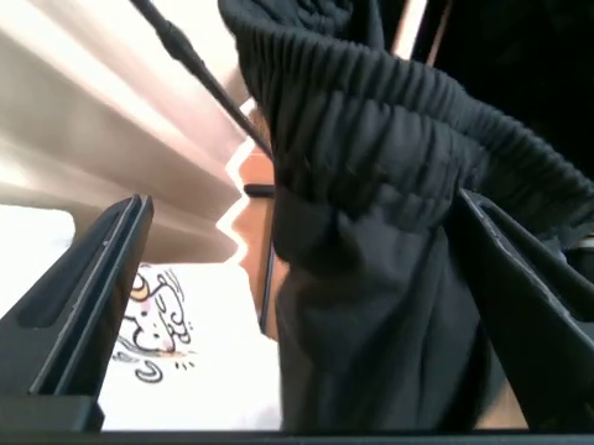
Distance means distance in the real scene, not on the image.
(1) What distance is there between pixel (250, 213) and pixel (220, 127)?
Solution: 29.9 centimetres.
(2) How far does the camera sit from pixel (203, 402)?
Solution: 45.7 centimetres.
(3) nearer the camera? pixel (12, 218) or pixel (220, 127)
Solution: Pixel (12, 218).
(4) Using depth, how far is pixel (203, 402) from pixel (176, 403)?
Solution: 4.1 centimetres.
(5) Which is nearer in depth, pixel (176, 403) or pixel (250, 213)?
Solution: Pixel (176, 403).
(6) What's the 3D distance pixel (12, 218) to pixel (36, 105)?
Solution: 18.2 centimetres.
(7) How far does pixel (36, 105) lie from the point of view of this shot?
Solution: 56.1 centimetres.
